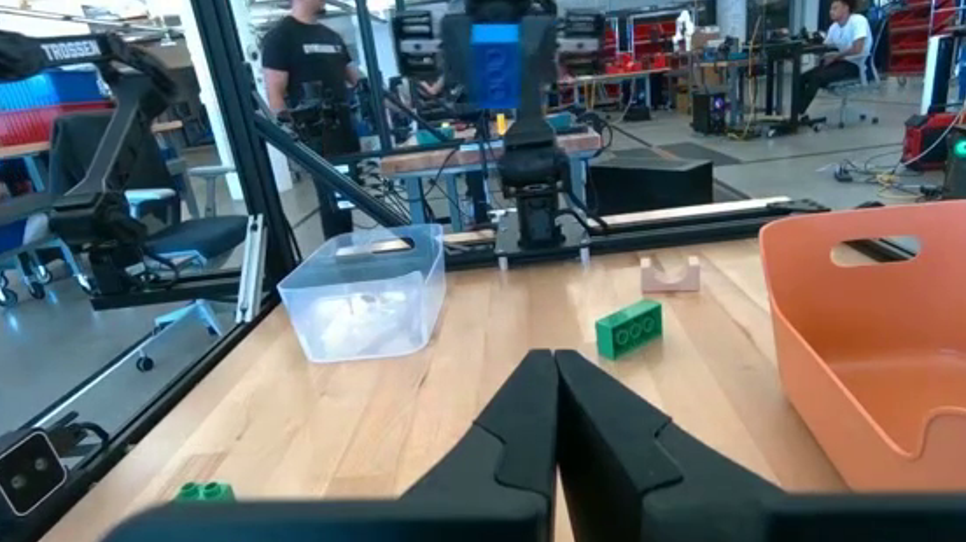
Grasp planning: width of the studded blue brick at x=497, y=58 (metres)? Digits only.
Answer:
0.043
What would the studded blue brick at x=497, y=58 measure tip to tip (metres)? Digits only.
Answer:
0.067
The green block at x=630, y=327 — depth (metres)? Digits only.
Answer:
0.487
